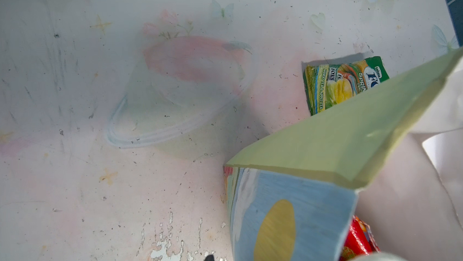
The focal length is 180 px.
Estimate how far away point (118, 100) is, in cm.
28.2
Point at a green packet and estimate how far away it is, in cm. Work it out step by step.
Pixel: (334, 83)
Edges: (305, 92), (380, 59)
Apparent span = √((380 - 305)² + (92 - 59)²) = 82 px
Real span ≈ 16.4 cm
Depth = focal length · real span / apparent span = 180 · 16.4 / 82 = 36.0 cm
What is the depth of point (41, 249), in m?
0.25
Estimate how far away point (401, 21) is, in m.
0.43
